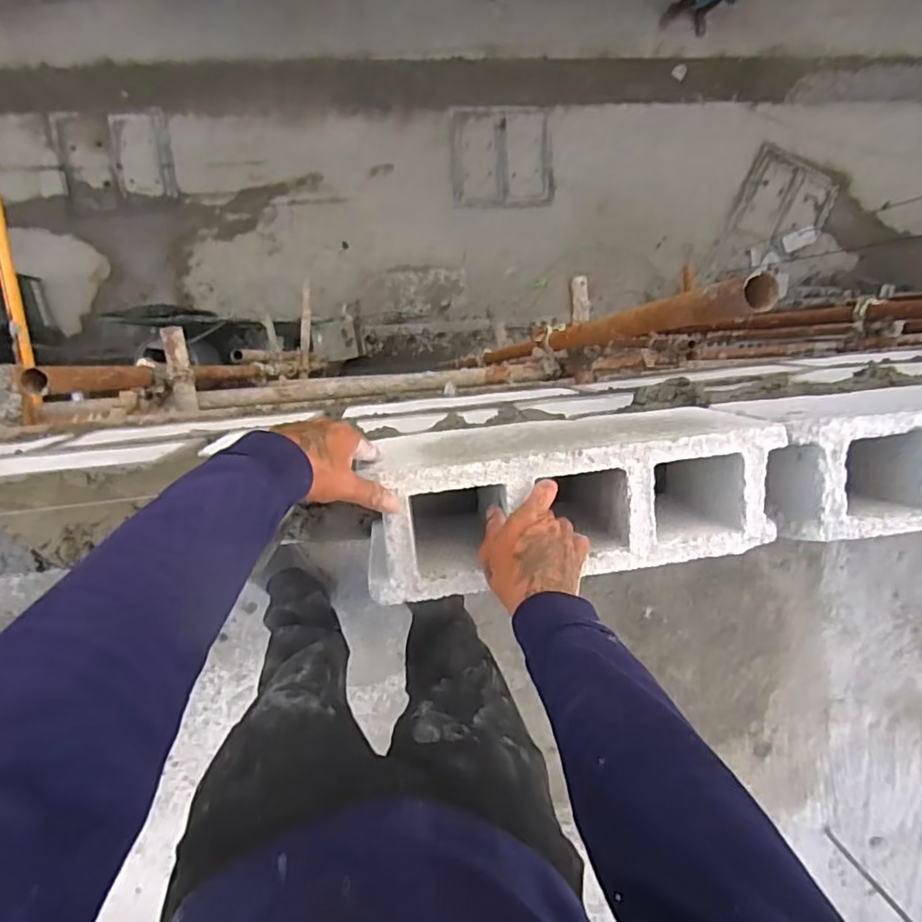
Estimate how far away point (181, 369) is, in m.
1.44
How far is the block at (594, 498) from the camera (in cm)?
63.1
